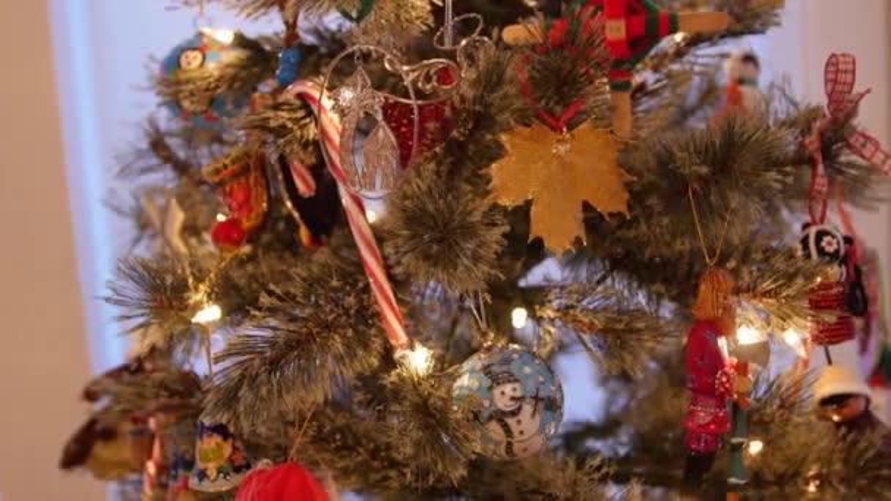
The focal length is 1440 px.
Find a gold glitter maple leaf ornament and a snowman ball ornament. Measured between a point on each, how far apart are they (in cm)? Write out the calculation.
Gold glitter maple leaf ornament: pixel (560, 179), depth: about 76.2 cm
Snowman ball ornament: pixel (510, 400), depth: about 75.1 cm
Gap across the image: about 11.9 cm
Depth gap = 76.2 - 75.1 = 1.1 cm
Distance = sqrt(gap across the image^2 + depth gap^2) = sqrt(11.9^2 + 1.1^2) = 12.0 cm
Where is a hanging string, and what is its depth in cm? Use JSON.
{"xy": [702, 233], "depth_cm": 80.2}
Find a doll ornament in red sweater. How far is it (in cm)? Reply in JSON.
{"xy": [708, 374], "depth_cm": 78.5}
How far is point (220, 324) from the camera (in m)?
0.84
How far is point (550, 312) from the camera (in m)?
0.83
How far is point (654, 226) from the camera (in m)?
0.83
